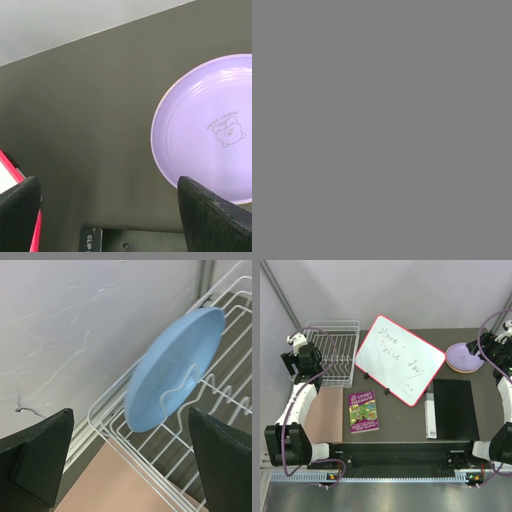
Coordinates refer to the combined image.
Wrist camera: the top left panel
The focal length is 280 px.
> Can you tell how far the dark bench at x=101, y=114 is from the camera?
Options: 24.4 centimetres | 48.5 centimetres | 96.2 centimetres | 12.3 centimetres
48.5 centimetres
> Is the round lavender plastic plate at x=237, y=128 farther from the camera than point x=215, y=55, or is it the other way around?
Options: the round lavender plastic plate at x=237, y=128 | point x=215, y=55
point x=215, y=55
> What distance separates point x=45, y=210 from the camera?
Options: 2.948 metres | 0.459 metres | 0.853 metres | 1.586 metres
0.459 metres
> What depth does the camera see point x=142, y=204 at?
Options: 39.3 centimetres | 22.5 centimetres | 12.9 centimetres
39.3 centimetres
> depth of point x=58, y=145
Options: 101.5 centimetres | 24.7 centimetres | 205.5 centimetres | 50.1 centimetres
50.1 centimetres
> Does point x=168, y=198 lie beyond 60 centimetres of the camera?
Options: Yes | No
No
